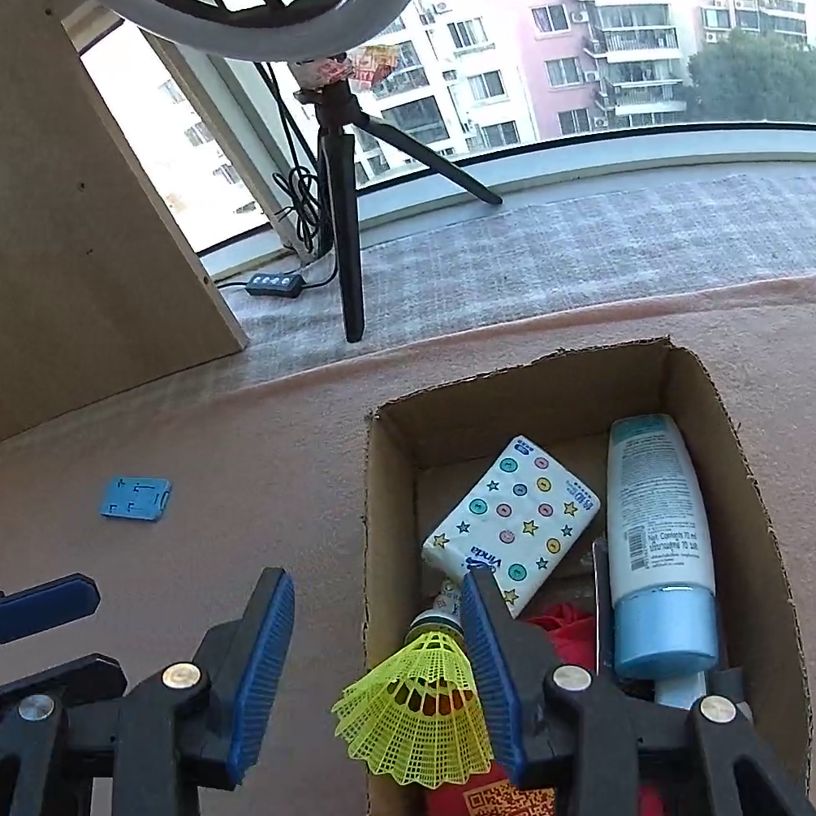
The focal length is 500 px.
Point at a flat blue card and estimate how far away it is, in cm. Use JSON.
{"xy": [134, 497], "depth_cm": 38.6}
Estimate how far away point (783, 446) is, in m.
0.21
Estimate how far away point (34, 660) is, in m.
0.35
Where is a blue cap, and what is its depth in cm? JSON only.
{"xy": [665, 632], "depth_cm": 15.3}
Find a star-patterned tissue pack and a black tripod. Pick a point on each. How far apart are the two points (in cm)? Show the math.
Star-patterned tissue pack: pixel (515, 520), depth ~ 21.7 cm
Black tripod: pixel (345, 199), depth ~ 32.7 cm
Difference in the image plane ~ 22.8 cm
Depth difference = 32.7 - 21.7 = 11.0 cm
Straight-line distance = sqrt(difference in the image plane**2 + depth difference**2) = sqrt(22.8**2 + 11.0**2) = 25.3 cm
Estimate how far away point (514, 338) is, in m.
0.32
